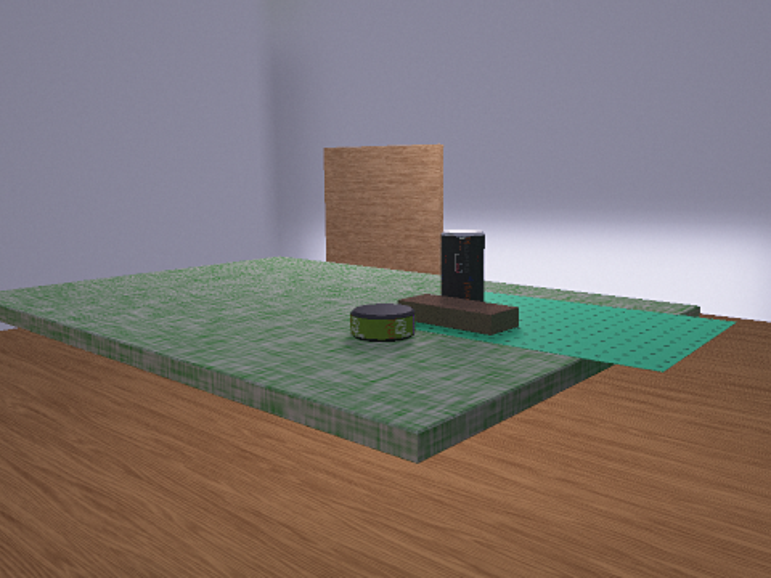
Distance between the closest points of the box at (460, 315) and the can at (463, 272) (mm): 11 mm
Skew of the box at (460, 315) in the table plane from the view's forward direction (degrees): 47°
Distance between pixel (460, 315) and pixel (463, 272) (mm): 111 mm
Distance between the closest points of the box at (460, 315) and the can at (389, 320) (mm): 44 mm
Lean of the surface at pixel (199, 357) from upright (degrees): 88°
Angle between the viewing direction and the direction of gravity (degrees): 80°
